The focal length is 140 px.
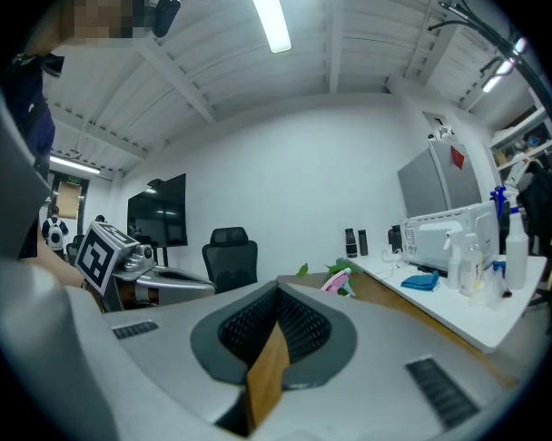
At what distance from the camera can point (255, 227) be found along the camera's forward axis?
1.351 meters

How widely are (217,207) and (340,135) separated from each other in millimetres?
1566

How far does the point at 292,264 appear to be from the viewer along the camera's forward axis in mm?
1246

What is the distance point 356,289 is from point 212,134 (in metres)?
2.212

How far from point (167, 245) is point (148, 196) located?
0.705m

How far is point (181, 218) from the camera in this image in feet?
3.698

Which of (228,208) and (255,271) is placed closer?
(255,271)

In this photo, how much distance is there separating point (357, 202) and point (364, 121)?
0.988 m

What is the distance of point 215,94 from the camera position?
1306 millimetres

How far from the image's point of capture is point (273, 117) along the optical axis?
1404 millimetres

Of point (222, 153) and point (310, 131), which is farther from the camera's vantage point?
point (222, 153)

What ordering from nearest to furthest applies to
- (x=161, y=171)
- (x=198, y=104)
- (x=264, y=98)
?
(x=198, y=104), (x=264, y=98), (x=161, y=171)

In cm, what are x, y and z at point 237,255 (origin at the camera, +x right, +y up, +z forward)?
(-36.0, -32.9, 123.8)

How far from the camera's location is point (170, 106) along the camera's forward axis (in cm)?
129.7

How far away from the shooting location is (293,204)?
128.3cm

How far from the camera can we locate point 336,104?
125.1 centimetres

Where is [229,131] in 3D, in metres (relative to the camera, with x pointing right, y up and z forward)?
(-0.610, 1.162, 1.527)

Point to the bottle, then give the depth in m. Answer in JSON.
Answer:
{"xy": [339, 279], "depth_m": 0.273}
